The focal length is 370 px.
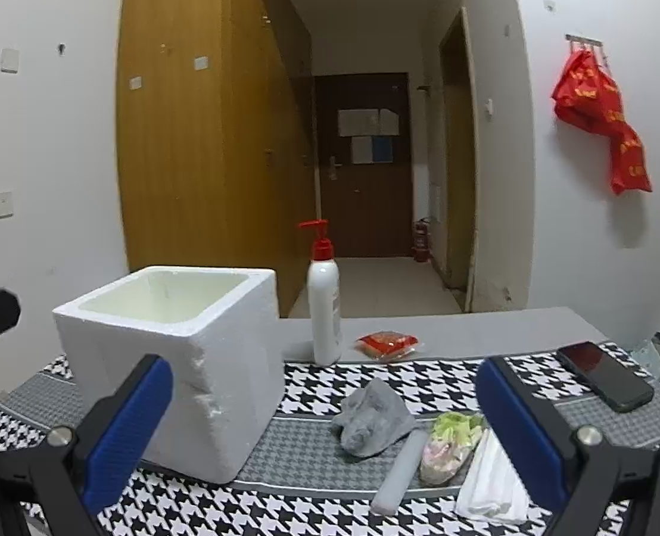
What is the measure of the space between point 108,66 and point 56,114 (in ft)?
1.43

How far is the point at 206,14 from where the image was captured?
1272 millimetres

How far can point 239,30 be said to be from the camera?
58.60 inches

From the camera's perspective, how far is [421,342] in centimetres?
51.7

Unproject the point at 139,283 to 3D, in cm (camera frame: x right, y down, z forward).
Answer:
(-22.4, 2.0, 38.8)

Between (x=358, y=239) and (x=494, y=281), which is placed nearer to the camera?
(x=494, y=281)

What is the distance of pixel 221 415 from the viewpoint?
0.897 ft

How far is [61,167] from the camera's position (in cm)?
113.1

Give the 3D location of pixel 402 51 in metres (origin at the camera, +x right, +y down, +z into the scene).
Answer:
(0.809, -2.348, 3.423)

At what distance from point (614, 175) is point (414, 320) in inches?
48.39

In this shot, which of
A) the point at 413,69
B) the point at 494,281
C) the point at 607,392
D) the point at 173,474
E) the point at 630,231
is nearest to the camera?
the point at 173,474

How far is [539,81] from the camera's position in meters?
1.12

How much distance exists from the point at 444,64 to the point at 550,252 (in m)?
1.94

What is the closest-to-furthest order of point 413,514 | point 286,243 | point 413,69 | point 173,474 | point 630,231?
point 413,514 < point 173,474 < point 630,231 < point 286,243 < point 413,69

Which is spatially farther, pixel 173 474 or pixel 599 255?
pixel 599 255

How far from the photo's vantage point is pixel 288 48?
2.54 m

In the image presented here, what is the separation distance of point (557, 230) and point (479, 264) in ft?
2.66

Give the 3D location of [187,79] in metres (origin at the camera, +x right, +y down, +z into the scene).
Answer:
(-0.624, -0.825, 1.364)

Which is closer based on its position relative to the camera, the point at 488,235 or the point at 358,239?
the point at 488,235

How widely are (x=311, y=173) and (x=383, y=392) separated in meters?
3.45

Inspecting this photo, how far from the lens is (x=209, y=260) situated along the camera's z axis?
5.186 feet

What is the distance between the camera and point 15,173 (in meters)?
0.90

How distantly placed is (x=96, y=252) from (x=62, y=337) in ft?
4.48
